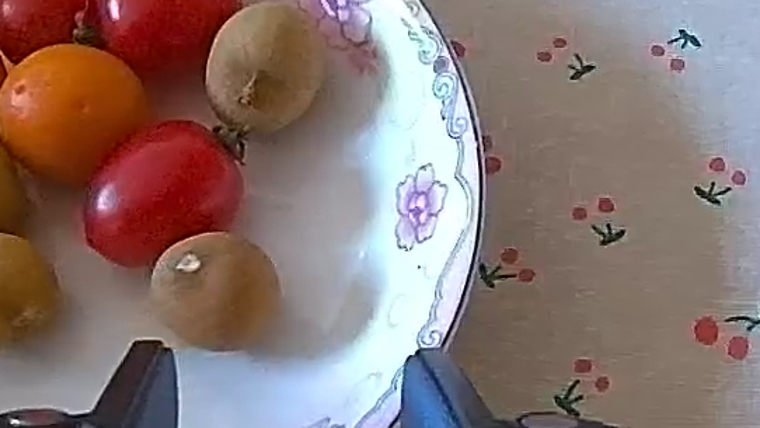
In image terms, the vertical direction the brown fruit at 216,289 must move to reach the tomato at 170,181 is up.
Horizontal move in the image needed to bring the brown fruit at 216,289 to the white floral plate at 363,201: right.
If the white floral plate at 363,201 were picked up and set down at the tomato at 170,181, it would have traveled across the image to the left.
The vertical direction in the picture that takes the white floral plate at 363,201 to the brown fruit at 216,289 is down.
